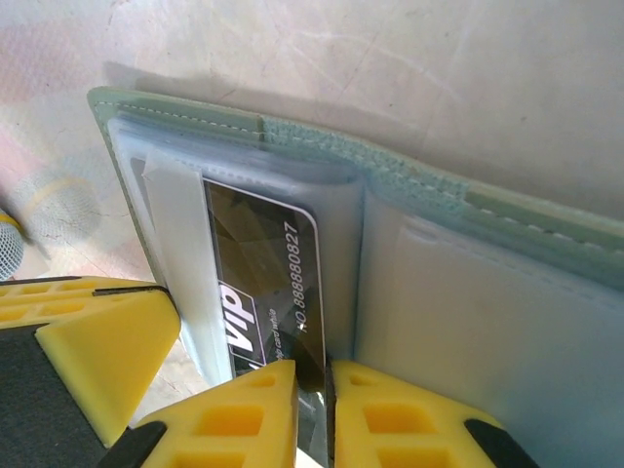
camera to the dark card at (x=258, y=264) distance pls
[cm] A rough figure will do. 8 centimetres
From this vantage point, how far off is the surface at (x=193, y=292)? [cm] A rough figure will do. 11 centimetres
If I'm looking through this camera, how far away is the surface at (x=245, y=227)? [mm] 76 millimetres
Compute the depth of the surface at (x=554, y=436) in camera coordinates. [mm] 62 millimetres
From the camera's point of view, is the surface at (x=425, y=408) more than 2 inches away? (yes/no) yes
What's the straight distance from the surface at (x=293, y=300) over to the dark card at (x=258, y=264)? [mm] 10 millimetres
